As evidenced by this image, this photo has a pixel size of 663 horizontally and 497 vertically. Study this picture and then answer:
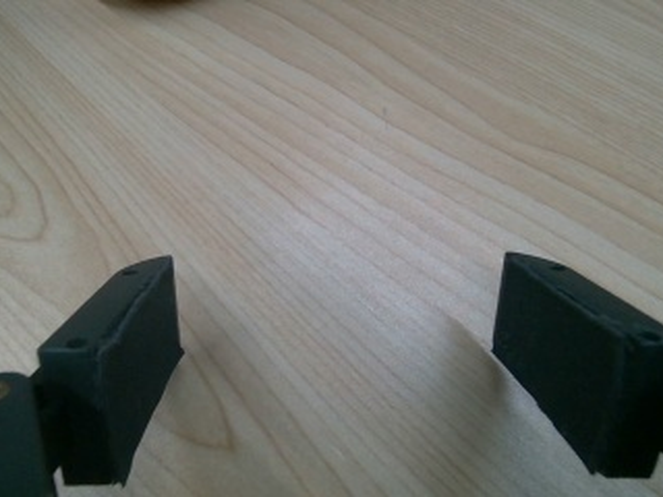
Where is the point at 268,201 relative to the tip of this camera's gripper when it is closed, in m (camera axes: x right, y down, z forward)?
(-0.019, -0.020, 0.016)

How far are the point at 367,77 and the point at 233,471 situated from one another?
0.422 feet

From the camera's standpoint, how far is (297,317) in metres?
0.112

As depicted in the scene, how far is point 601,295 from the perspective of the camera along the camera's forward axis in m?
0.074

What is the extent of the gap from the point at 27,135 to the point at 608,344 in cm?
15.8

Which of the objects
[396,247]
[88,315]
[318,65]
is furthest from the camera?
[318,65]

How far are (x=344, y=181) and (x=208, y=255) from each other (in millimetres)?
46

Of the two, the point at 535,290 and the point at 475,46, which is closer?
the point at 535,290

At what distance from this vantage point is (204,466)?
0.306ft

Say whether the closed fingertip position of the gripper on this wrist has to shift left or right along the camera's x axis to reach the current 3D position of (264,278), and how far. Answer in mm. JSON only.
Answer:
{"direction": "left", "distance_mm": 18}

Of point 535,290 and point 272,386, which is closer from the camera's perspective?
point 535,290

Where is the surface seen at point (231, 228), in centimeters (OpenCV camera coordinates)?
(-2.8, -0.5, 12.3)

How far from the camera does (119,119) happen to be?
14.0cm

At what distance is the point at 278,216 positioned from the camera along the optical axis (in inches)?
4.97

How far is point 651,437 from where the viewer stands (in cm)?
6.5

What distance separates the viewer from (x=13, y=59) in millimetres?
151

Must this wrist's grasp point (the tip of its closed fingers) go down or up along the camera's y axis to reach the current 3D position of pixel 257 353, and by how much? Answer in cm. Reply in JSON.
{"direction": "down", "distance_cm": 1.9}

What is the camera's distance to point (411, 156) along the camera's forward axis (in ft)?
0.462

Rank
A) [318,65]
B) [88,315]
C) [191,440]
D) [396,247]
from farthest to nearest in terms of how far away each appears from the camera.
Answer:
[318,65]
[396,247]
[191,440]
[88,315]

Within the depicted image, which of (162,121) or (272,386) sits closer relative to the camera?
(272,386)

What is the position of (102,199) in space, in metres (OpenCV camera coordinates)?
(-0.066, -0.014, 0.125)

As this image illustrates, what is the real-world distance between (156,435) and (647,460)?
8.8 cm

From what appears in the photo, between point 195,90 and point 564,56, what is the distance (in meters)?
0.133

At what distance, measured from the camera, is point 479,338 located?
113mm

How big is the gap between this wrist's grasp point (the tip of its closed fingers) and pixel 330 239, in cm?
1.4

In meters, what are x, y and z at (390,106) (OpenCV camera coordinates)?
(0.019, -0.047, 0.151)

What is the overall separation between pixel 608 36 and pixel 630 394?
6.50 inches
